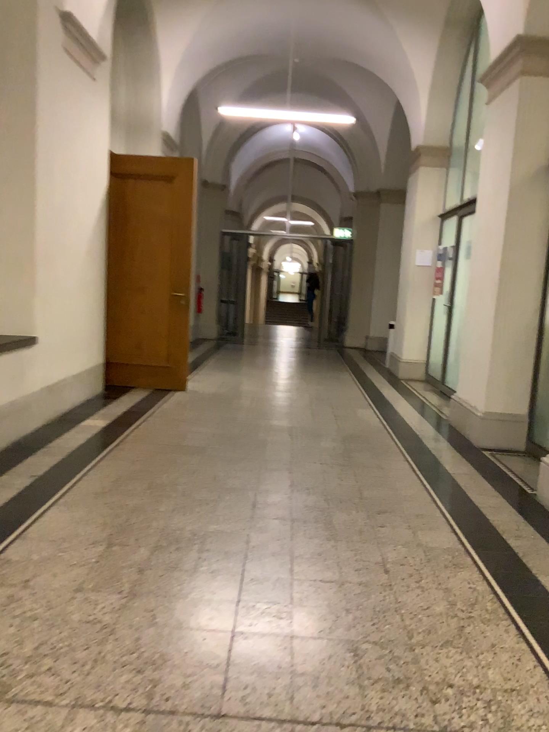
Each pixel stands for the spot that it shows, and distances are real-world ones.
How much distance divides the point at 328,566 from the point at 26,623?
1186 mm

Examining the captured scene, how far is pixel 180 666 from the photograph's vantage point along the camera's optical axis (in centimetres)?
184

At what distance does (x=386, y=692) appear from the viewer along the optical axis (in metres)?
1.78

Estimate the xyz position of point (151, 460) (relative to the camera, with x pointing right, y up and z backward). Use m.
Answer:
(-0.76, -0.64, -3.80)

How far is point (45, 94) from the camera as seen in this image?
4.25 meters

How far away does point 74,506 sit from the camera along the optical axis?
3010 mm

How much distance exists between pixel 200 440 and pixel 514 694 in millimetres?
2836

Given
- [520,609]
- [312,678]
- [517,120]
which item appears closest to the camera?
[312,678]

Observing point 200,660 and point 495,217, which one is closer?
point 200,660

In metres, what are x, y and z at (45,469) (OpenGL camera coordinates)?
(-1.33, -0.65, -3.55)

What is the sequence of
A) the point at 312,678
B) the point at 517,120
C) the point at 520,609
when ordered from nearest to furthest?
the point at 312,678
the point at 520,609
the point at 517,120

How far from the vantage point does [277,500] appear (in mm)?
3270

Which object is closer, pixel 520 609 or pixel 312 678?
pixel 312 678

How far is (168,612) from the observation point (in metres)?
2.12

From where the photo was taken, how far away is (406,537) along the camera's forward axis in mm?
2889

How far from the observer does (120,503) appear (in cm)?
308

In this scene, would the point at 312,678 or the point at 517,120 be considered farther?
the point at 517,120

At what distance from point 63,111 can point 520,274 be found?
3.65 metres

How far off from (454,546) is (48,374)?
3.14m

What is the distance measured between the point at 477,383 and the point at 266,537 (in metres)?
2.70

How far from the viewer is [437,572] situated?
2557 mm

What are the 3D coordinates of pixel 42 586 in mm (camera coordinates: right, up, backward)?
(-855, -846, -2250)

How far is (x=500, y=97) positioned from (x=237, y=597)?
166 inches
